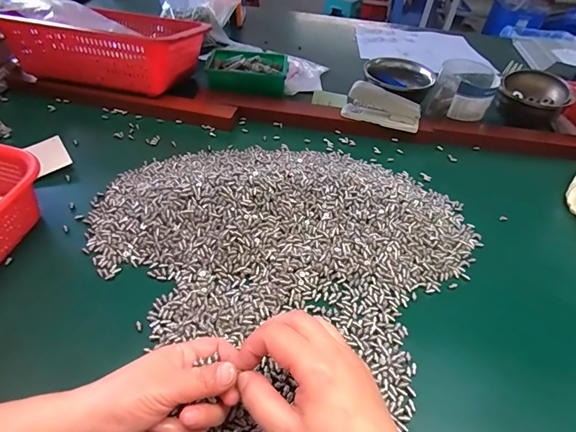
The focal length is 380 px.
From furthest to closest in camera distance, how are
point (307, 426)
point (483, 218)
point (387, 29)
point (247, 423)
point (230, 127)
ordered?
1. point (387, 29)
2. point (230, 127)
3. point (483, 218)
4. point (247, 423)
5. point (307, 426)

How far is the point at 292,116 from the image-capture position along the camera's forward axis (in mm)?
653

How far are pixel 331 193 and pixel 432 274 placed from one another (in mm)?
156

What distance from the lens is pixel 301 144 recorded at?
615 mm

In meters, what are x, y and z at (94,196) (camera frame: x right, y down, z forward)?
(-0.251, -0.025, 0.488)

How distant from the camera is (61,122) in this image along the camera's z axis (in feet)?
2.041

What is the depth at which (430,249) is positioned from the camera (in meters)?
0.446

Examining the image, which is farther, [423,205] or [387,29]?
[387,29]

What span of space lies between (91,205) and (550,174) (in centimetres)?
67.1

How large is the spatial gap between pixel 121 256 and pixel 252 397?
24.8cm

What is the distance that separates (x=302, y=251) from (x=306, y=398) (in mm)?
215

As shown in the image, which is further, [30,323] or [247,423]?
[30,323]

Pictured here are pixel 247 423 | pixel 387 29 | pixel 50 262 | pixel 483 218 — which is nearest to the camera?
pixel 247 423

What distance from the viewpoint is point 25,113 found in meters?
0.652

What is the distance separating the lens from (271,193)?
46.3cm

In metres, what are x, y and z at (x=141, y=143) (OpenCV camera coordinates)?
(-0.230, -0.114, 0.589)

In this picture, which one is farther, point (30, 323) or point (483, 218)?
point (483, 218)

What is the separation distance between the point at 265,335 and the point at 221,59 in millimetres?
617

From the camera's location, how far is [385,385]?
0.334m

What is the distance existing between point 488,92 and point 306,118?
30.4 cm

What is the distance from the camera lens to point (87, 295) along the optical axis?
0.384 meters

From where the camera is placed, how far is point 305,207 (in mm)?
473

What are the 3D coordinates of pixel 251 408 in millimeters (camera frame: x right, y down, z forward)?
(-23, 125, 244)
